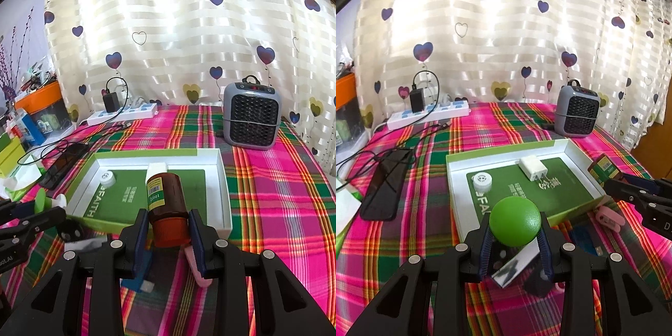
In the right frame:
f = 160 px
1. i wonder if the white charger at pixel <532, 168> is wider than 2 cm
yep
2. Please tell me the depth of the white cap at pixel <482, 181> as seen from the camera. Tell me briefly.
It's about 22.2 cm away.
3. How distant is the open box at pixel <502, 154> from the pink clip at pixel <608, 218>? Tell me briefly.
About 20.1 cm, straight-line.
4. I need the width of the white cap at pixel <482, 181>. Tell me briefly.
Around 2.9 cm, I'd say.
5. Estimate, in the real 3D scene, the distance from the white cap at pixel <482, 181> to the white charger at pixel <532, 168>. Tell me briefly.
It comes to 8.2 cm.
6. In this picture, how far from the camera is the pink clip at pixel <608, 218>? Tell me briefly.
Depth: 19.4 cm.
